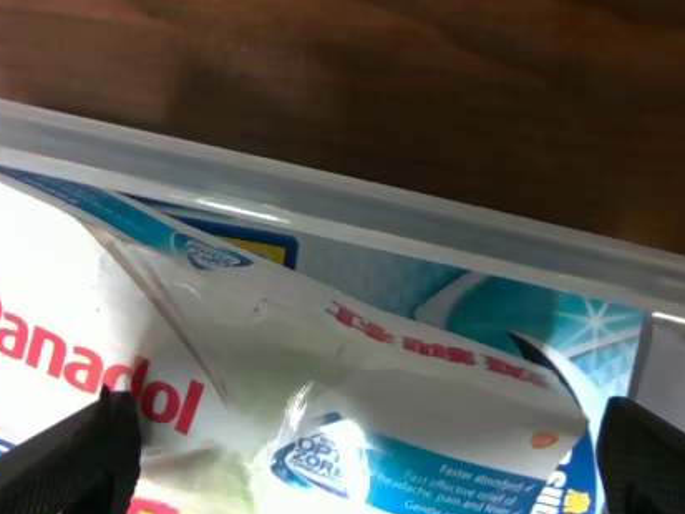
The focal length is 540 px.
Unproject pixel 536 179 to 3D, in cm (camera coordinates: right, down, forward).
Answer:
(5.4, -2.2, 14.7)

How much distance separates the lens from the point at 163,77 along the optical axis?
0.489 feet

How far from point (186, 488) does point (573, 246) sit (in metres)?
0.115

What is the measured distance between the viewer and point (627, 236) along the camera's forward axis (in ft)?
0.486

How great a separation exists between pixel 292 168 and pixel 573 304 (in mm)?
81

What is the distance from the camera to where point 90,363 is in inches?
3.76

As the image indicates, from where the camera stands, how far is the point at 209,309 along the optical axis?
0.302 feet

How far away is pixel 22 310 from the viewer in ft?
0.316

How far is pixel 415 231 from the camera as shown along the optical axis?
15.1cm

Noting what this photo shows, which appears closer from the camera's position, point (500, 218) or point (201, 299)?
point (201, 299)

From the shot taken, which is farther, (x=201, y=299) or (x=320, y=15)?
(x=320, y=15)

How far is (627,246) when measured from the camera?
0.149 metres

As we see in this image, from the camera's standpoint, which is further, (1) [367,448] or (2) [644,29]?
(2) [644,29]

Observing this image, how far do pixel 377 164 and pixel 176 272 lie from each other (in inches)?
2.91

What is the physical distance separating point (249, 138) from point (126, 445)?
0.087m

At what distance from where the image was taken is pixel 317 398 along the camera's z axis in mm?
93

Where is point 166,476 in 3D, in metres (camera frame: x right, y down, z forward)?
(-0.031, 0.039, 0.098)

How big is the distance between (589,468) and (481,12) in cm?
11.7

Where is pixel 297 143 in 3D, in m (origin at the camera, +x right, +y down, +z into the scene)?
(-0.012, -0.032, 0.150)

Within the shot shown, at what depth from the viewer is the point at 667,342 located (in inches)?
5.99
